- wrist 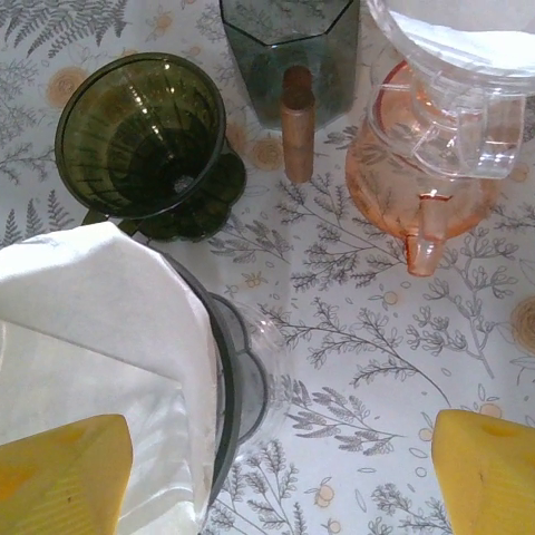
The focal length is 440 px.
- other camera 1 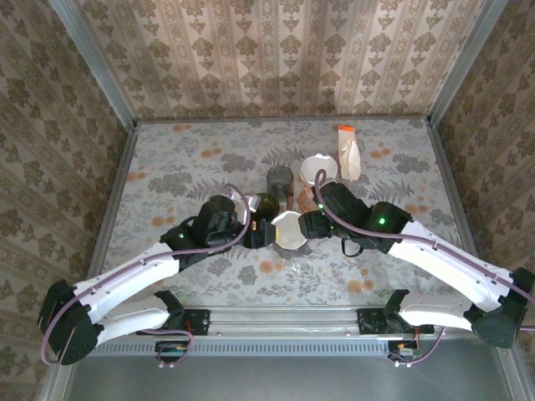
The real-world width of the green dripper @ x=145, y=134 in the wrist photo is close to 10.0 centimeters.
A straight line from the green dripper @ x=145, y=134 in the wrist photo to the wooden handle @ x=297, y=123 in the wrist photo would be 12.2 centimeters long.
